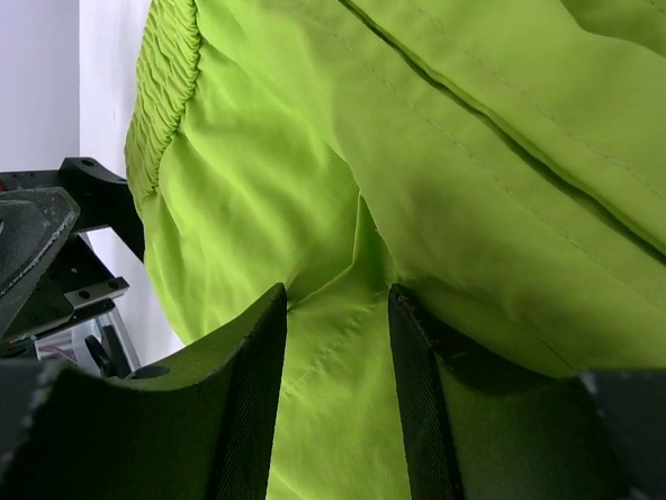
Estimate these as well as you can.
Is the gap between the camera and the spot at (47, 109) smaller than 26 inches? Reply YES or NO. YES
What distance separates the spot at (16, 148) from the camera? Roughly is fine. Reply in plain English. The camera sees the spot at (16, 148) at a depth of 20 inches.
Can you tell how far the spot at (648, 331) is from the camera? Roughly is fine. Reply in plain English. The distance between the lens and the spot at (648, 331) is 3 inches.
How far is the spot at (478, 60) from where the picture was taken? Roughly is fine. Reply in plain English. From the lens, the spot at (478, 60) is about 4 inches away.
Tell me how far into the scene the spot at (17, 278) sits, measured from the camera. Roughly is fine. Reply in plain English. In this image, the depth of the spot at (17, 278) is roughly 7 inches.
